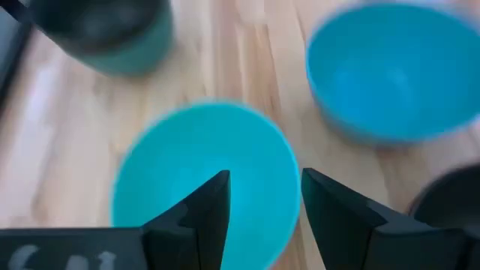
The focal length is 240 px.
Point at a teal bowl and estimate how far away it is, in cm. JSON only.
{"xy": [214, 137], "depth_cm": 24.0}
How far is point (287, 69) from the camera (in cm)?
31.2
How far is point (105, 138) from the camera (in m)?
0.310
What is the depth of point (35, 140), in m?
0.325
